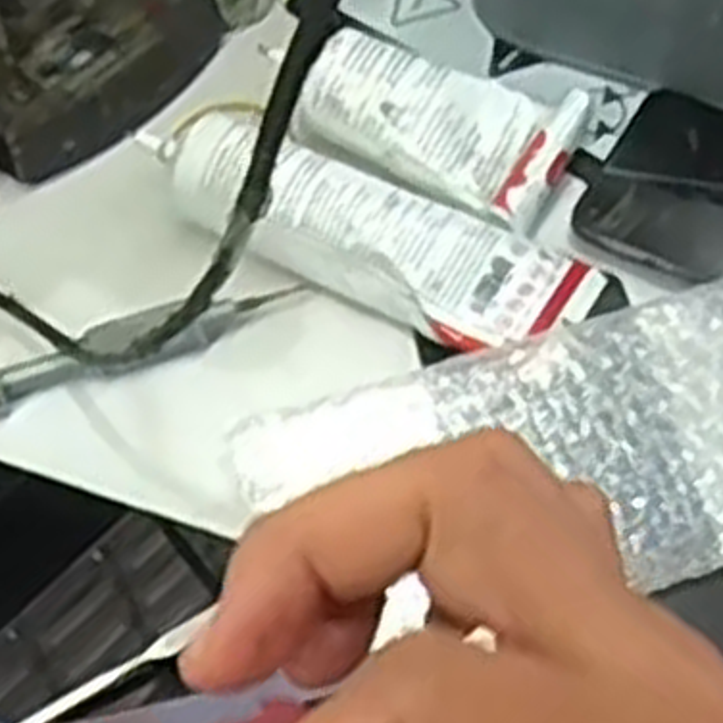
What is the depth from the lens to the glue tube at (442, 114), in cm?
49.4
